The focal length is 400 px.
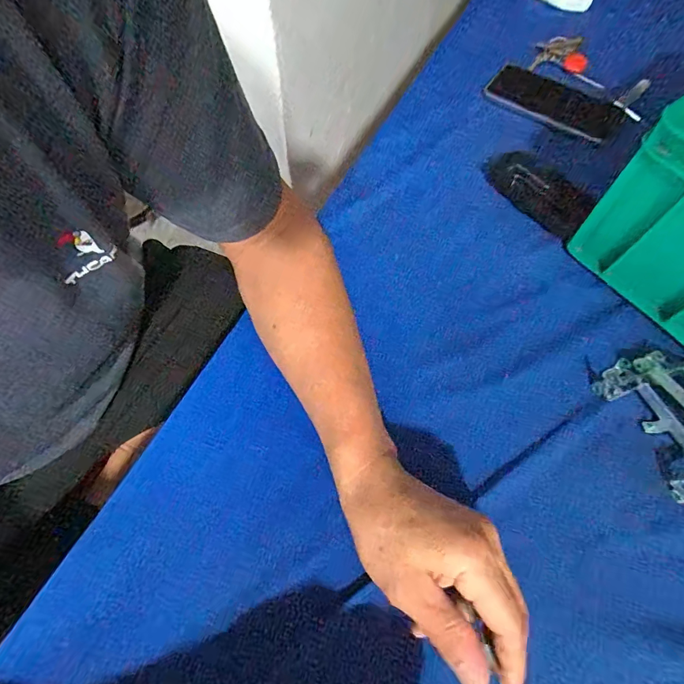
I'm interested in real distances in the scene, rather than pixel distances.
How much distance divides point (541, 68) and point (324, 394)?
0.571 m

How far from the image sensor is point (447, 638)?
22.2cm

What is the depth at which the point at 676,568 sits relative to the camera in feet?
0.994

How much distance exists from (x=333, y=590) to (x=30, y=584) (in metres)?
0.317

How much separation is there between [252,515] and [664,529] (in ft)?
1.063

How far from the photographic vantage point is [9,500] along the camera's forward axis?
0.401 meters

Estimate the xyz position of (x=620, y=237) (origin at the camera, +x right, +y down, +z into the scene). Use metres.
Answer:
(0.248, -0.093, 0.359)

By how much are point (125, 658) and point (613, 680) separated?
1.070 feet

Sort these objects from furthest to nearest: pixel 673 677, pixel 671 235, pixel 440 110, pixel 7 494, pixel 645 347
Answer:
1. pixel 440 110
2. pixel 7 494
3. pixel 645 347
4. pixel 671 235
5. pixel 673 677

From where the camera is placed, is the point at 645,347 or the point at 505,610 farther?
the point at 645,347

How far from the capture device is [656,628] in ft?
0.937

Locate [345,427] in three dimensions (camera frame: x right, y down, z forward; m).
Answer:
(0.002, 0.059, 0.280)

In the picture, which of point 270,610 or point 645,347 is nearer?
point 270,610

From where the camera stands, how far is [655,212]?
32.3cm

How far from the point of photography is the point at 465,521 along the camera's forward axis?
24.0cm

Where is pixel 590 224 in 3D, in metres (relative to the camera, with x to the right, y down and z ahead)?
(0.232, -0.109, 0.376)

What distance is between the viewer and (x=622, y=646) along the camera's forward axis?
0.918 feet

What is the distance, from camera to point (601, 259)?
0.384 metres

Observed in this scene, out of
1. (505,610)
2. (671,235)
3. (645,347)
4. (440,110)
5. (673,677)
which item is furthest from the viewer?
(440,110)

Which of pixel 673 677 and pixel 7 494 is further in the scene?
pixel 7 494

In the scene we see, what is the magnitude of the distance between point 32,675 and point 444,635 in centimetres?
26.3

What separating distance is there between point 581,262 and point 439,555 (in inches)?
12.65

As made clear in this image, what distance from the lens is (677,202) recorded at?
12.02 inches
